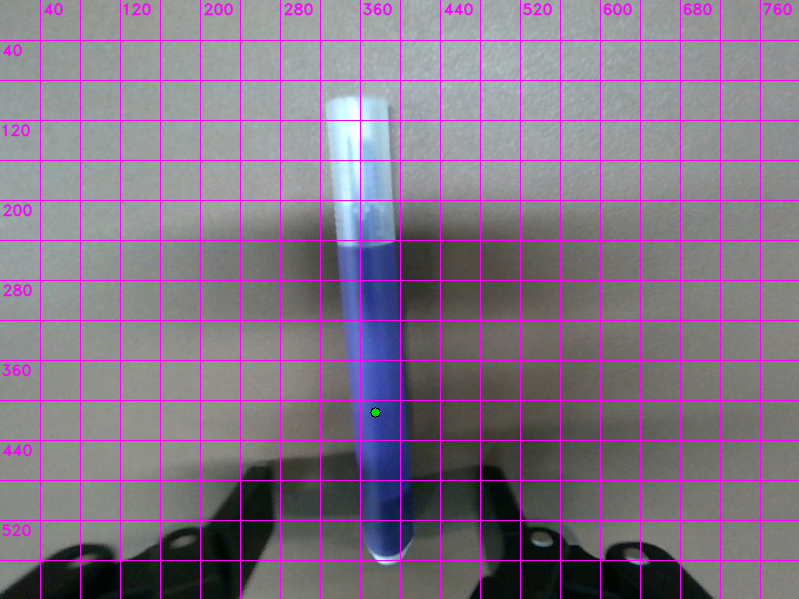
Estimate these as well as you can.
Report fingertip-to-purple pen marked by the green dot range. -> approximately 4.5 cm
